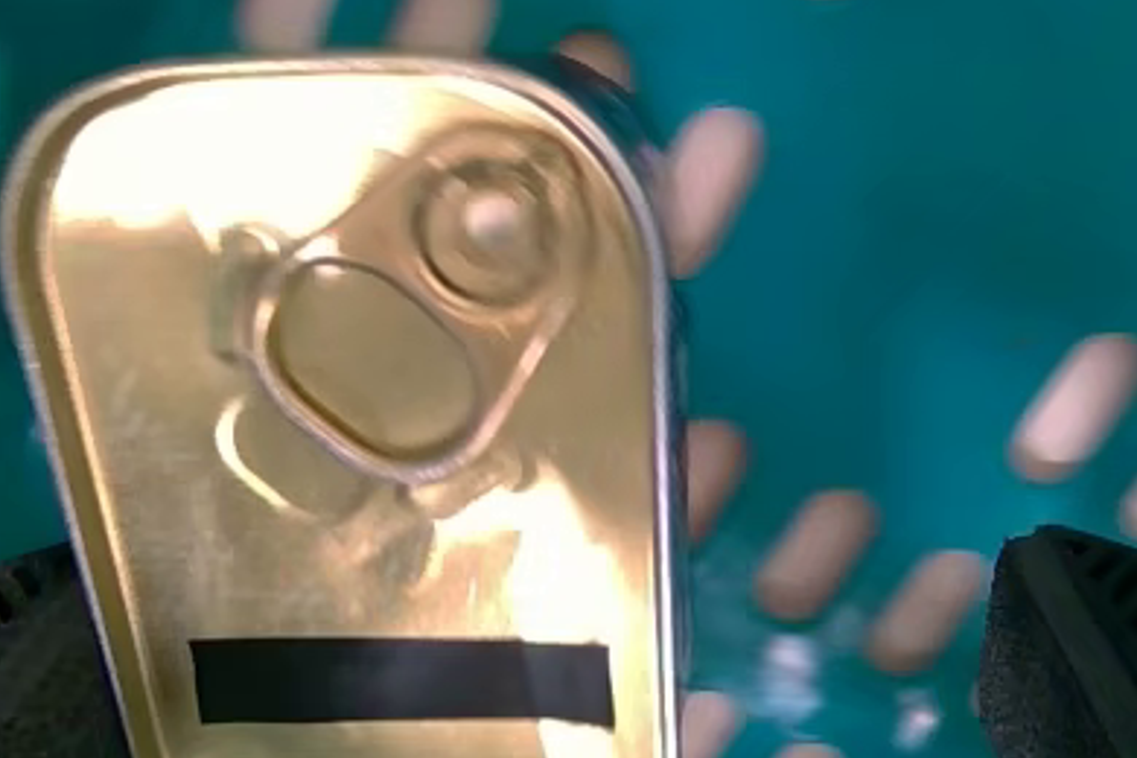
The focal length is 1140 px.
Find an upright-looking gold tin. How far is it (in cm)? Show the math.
Location: (362, 543)
Edge pixels: (74, 542), (675, 535)
Size in pixels = √((675 − 74)² + (542 − 535)²) = 601 px
Actual size ≈ 5.1 cm
Distance from the camera = focal length × actual size ÷ size in pixels = 1140 × 5.1 ÷ 601 = 9.7 cm
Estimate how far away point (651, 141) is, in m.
0.136
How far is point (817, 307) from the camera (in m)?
0.143
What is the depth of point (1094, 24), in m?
0.128
